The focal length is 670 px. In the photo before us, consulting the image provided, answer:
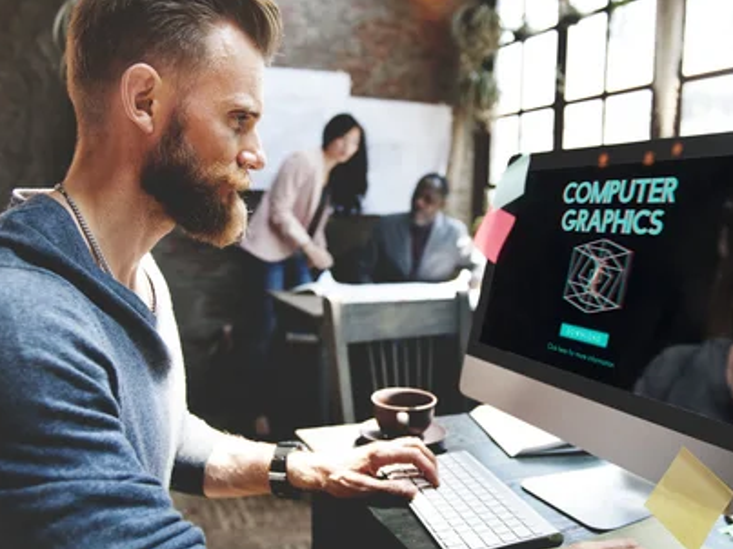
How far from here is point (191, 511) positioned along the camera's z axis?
2.92 m

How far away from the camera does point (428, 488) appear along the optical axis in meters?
1.02

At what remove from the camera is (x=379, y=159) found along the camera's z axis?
5020mm

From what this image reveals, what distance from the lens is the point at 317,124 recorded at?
4841mm

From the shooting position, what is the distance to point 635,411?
90 cm

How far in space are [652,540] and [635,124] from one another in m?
3.18

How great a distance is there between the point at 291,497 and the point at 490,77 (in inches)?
169

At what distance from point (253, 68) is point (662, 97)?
289 centimetres

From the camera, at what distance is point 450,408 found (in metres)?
1.94

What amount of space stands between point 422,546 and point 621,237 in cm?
53

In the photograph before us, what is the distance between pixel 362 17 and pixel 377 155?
1.00 metres

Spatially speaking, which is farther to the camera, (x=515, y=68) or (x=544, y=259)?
(x=515, y=68)

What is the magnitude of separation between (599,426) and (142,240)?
0.73 m

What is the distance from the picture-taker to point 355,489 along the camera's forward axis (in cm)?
102

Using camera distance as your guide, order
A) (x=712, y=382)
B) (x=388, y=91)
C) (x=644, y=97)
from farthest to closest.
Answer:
(x=388, y=91)
(x=644, y=97)
(x=712, y=382)

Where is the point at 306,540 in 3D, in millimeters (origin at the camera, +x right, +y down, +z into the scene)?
(-233, 1050, 2658)

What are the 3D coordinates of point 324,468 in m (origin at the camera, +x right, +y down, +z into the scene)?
(-0.07, 0.31, 1.08)

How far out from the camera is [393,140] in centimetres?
506

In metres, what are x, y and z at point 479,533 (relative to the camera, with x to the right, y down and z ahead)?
(0.15, 0.34, 0.86)

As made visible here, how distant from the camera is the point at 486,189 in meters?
5.16

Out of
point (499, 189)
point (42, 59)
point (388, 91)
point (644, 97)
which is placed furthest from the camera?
point (388, 91)

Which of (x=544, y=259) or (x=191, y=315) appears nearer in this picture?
(x=544, y=259)
